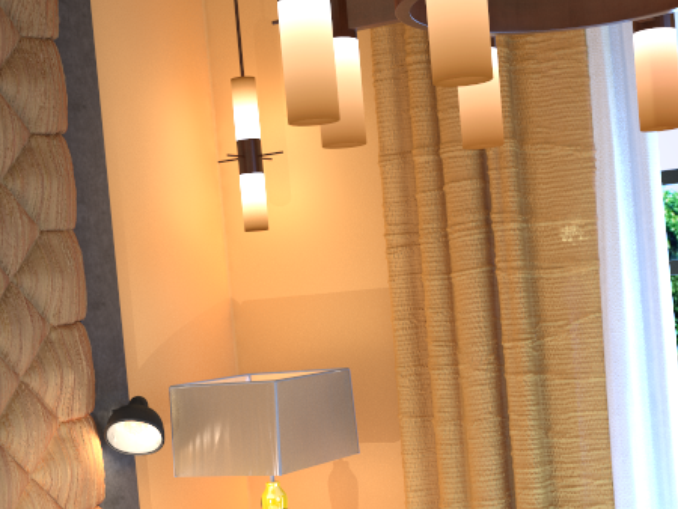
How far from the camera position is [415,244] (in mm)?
4481

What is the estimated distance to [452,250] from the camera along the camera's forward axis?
4336 millimetres

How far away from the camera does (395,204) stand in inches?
176

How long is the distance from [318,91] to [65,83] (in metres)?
2.28

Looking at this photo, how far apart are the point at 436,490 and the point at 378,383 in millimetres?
472

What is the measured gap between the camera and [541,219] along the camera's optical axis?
424 cm

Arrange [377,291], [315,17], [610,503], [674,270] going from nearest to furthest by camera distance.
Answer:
[315,17], [610,503], [674,270], [377,291]

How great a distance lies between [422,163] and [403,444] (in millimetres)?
938

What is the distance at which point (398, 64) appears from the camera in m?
4.50

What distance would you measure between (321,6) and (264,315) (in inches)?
112

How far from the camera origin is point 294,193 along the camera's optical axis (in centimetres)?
490

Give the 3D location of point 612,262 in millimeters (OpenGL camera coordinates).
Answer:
(845, -26, -4121)

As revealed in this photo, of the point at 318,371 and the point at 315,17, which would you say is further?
the point at 318,371

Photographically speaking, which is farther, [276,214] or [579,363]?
[276,214]

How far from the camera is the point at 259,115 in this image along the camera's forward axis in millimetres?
4970

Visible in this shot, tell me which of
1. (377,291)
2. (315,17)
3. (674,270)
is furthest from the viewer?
(377,291)

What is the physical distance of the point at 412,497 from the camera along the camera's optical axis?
14.6 ft

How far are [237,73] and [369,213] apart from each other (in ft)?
2.50

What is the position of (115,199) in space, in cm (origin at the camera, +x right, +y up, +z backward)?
(-75, 18, -453)

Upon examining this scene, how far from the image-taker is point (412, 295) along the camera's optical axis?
4.47m

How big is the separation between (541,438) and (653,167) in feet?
3.02

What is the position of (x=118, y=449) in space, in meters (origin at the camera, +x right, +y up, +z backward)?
(-0.71, -0.62, -4.26)

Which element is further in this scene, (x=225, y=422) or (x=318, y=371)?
(x=318, y=371)
